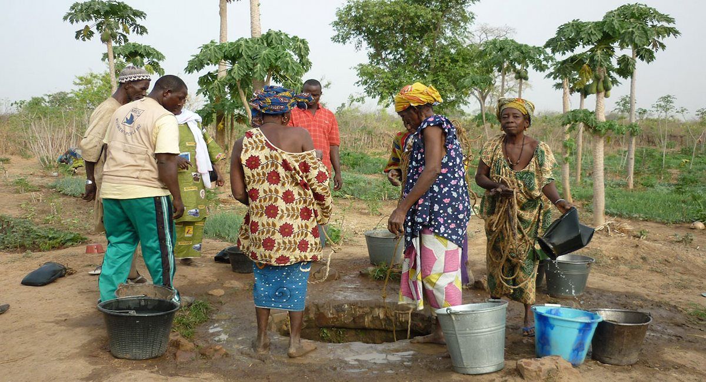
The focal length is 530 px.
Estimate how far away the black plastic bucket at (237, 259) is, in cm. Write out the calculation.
Endpoints: (236, 246), (236, 272)
True span ≈ 26.8 cm
Span in pixels = 272 − 246 = 26 px
Depth = focal length × true span ÷ span in pixels = 530 × 26.8 ÷ 26 = 546.3 cm
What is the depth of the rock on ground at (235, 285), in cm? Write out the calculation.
Endpoints: (222, 284), (248, 287)
True span ≈ 24.1 cm
Span in pixels = √((248 − 222)² + (287 − 284)²) = 26 px
Depth = focal length × true span ÷ span in pixels = 530 × 24.1 ÷ 26 = 491.3 cm
